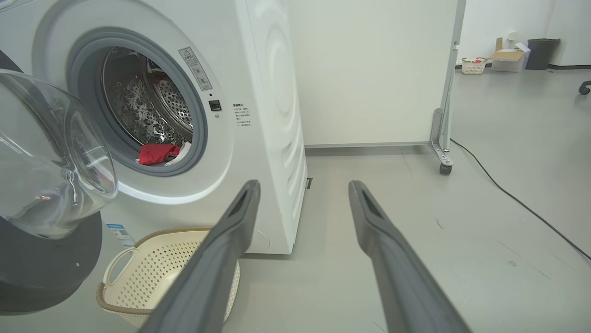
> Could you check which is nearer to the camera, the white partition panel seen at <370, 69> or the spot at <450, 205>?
The spot at <450, 205>.
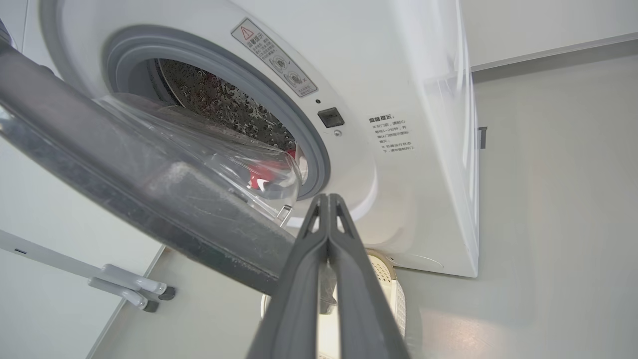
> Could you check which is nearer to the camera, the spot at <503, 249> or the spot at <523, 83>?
The spot at <503, 249>.
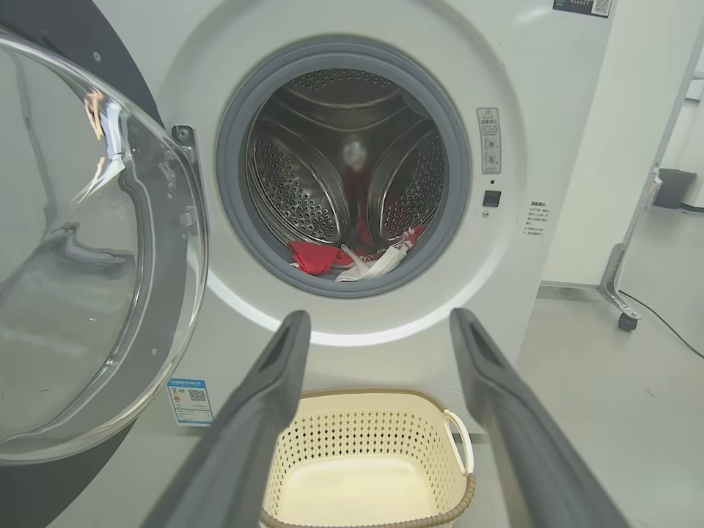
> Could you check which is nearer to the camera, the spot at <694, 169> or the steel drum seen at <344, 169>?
The steel drum seen at <344, 169>.
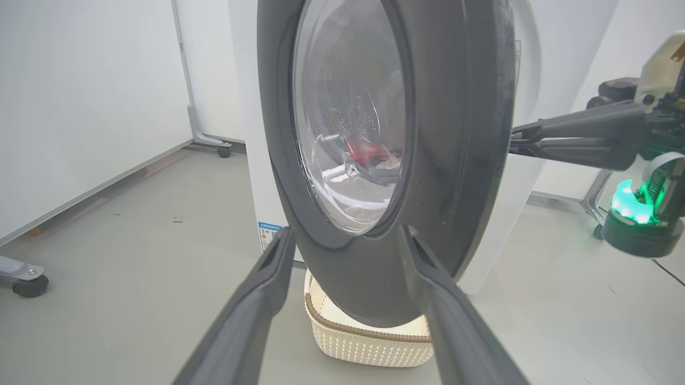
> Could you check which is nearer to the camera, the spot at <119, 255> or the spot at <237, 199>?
The spot at <119, 255>.
